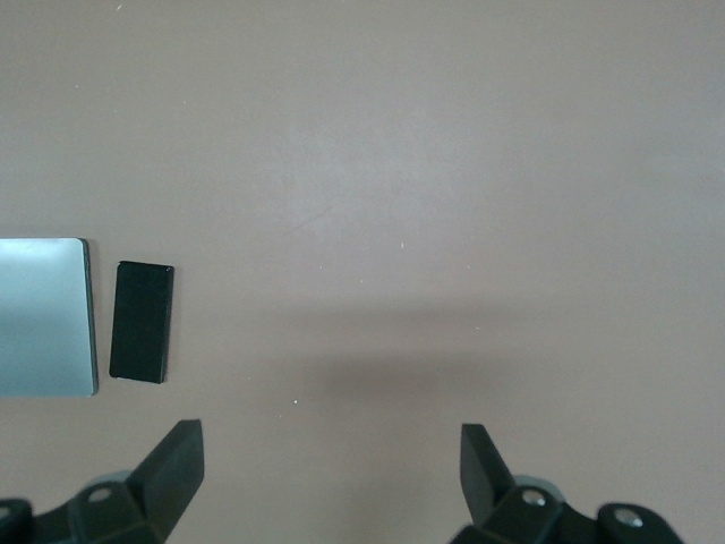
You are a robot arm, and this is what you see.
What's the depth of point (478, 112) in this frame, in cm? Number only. 54.4
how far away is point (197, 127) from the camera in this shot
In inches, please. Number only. 21.8
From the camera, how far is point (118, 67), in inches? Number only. 21.6
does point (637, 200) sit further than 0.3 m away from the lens yes
